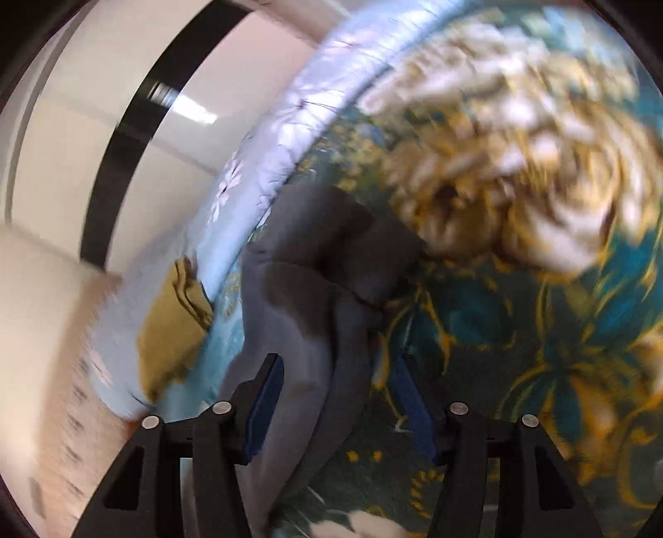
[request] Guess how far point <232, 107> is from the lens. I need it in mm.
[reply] Its depth is about 1081 mm.
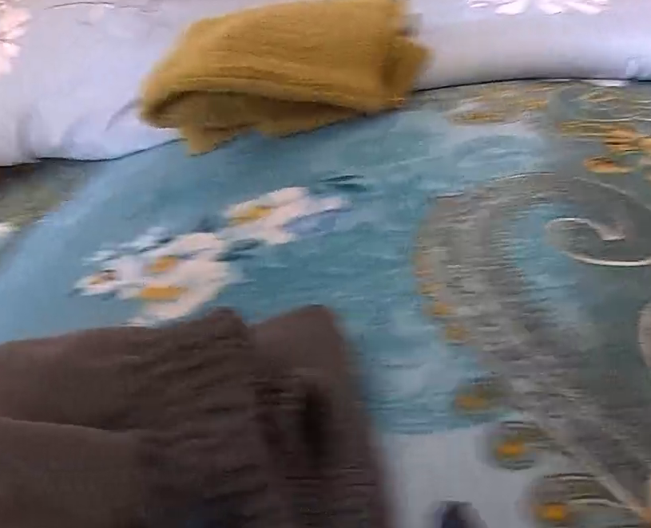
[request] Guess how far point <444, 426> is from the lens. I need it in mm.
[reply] Its depth is about 175 mm.
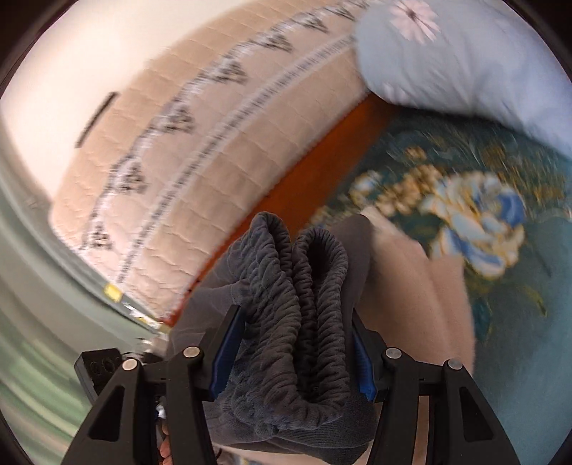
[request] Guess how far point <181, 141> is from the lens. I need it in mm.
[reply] Its depth is about 381 mm.
